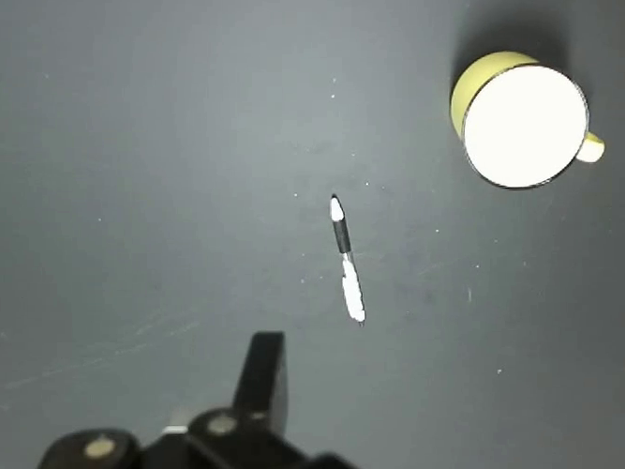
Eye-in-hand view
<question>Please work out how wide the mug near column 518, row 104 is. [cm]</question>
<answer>Approx. 9.3 centimeters</answer>
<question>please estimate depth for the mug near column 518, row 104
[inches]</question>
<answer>Approx. 20.1 inches</answer>
